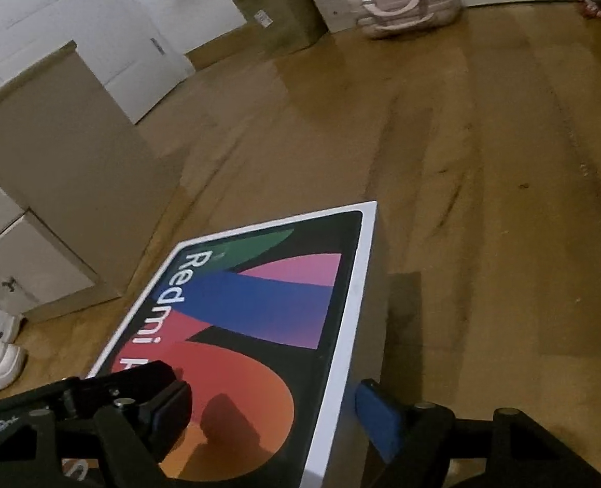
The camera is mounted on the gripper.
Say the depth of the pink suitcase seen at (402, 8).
About 32.7 inches
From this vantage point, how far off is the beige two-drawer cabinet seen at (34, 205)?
About 18.0 inches
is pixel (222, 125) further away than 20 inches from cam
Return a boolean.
True
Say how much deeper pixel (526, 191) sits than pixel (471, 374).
About 4.1 inches
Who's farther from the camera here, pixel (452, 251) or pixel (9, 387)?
Pixel (9, 387)
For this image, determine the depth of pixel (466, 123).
About 19.4 inches
